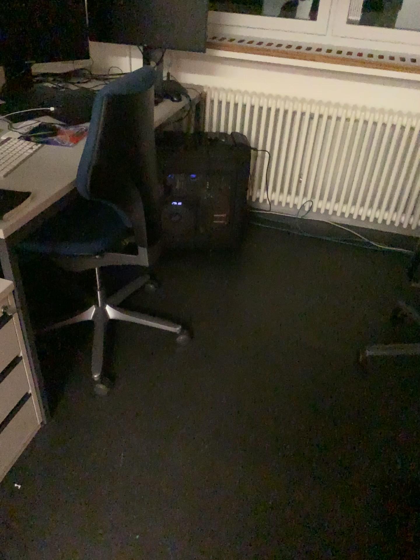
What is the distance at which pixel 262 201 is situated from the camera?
2.84 metres

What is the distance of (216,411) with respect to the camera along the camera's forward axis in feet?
5.51

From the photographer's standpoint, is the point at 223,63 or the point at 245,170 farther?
the point at 223,63

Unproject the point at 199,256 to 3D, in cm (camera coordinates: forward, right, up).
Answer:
(253, -5, 10)

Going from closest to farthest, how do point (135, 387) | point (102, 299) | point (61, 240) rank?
point (61, 240)
point (135, 387)
point (102, 299)

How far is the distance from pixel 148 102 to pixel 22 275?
3.48ft

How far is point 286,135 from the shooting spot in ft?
8.44

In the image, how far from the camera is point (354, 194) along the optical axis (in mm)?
2678

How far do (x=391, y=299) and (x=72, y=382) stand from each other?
1525mm

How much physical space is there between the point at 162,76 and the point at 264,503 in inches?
78.9

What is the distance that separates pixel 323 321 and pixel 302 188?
964 millimetres

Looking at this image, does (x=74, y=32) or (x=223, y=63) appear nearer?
(x=74, y=32)

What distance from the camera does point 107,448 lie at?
60.0 inches

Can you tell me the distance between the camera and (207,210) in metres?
2.47

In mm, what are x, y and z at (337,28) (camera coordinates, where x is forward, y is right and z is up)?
(2404, 661, 1271)

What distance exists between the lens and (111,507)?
53.6 inches

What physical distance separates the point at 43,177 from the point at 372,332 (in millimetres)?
1495

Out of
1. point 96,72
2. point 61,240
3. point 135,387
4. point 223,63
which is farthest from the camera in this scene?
point 223,63

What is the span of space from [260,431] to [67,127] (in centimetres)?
132

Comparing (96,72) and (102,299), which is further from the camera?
(96,72)

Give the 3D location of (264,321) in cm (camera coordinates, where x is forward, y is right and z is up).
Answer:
(210, 25, -22)

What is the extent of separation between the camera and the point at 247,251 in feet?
8.50

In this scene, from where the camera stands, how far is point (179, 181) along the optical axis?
7.78 feet
